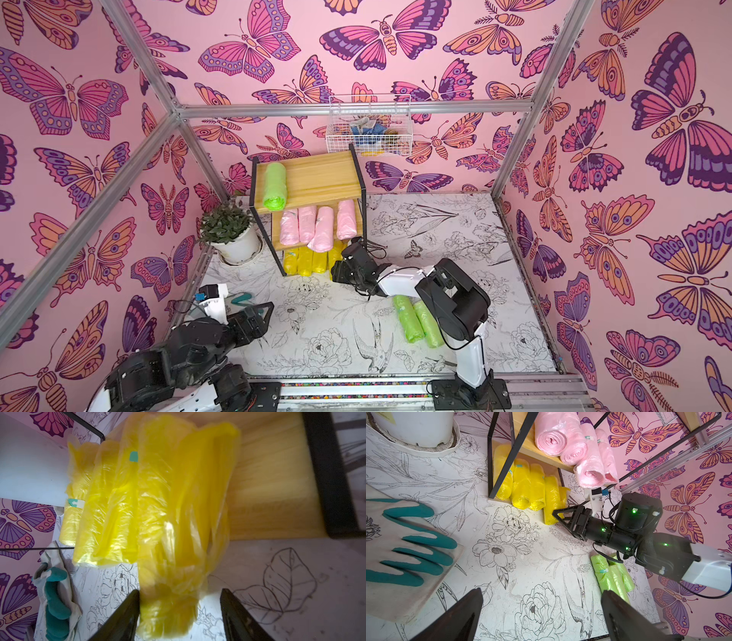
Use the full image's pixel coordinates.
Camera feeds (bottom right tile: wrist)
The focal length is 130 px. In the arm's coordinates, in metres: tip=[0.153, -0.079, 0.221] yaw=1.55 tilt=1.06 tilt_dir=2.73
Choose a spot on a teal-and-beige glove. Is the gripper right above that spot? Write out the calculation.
Teal-and-beige glove: at (406, 547)
Spot straight below the gripper: (482, 595)
Gap right in the image ≈ -0.128 m
Gap up in the image ≈ 0.063 m
Image right, in the arm's axes = (cos(yaw), sin(yaw)) = (cos(1.55), sin(1.55)) = (0.021, 1.000)
Image up, in the arm's axes = (-sin(yaw), cos(yaw)) = (-1.000, 0.021)
Move = gap right * image right + gap up * image up = -0.128 * (0.021, 1.000) + 0.063 * (-1.000, 0.021) = (-0.066, -0.127) m
Target = tip + move = (0.153, -0.079) + (-0.066, -0.127) = (0.087, -0.206) m
Length of the move = sqrt((-0.066)^2 + (-0.127)^2) = 0.143 m
Lined up (within 0.02 m)? 0.143 >= 0.02, so no
